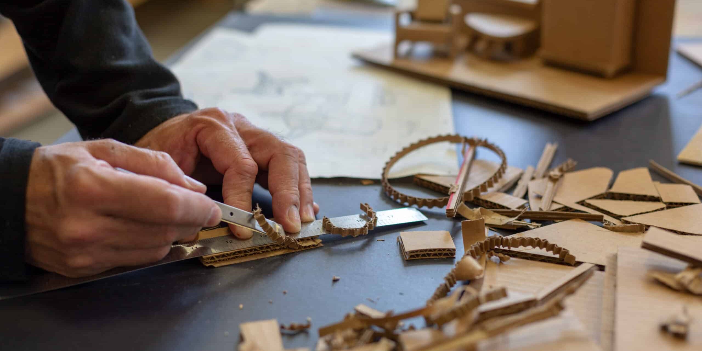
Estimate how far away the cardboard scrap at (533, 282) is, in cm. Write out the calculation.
Endpoints: (481, 288), (602, 307)
Actual size ≈ 7.0 cm
Size in pixels = √((602 - 481)² + (307 - 288)²) = 122 px
Focal length ≈ 910 px
Distance from the camera = focal length · actual size / size in pixels = 910 · 7.0 / 122 = 52.2 cm
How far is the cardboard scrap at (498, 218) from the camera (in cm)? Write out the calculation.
Endpoints: (457, 209), (533, 228)
Actual size ≈ 5.0 cm
Size in pixels = √((533 - 457)² + (228 - 209)²) = 78 px
Distance from the camera = focal length · actual size / size in pixels = 910 · 5.0 / 78 = 58.3 cm
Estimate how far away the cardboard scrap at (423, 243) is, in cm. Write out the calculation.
Endpoints: (399, 246), (453, 243)
Actual size ≈ 3.3 cm
Size in pixels = √((453 - 399)² + (246 - 243)²) = 54 px
Distance from the camera = focal length · actual size / size in pixels = 910 · 3.3 / 54 = 55.6 cm
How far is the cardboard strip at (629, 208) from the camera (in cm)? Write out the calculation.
Endpoints: (582, 202), (666, 206)
Actual size ≈ 5.5 cm
Size in pixels = √((666 - 582)² + (206 - 202)²) = 84 px
Distance from the camera = focal length · actual size / size in pixels = 910 · 5.5 / 84 = 59.6 cm
